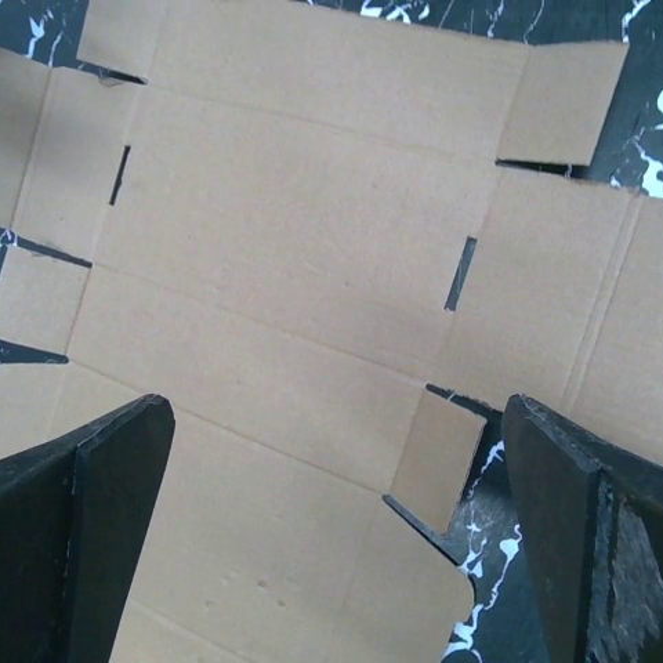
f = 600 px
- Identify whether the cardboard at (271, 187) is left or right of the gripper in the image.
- left
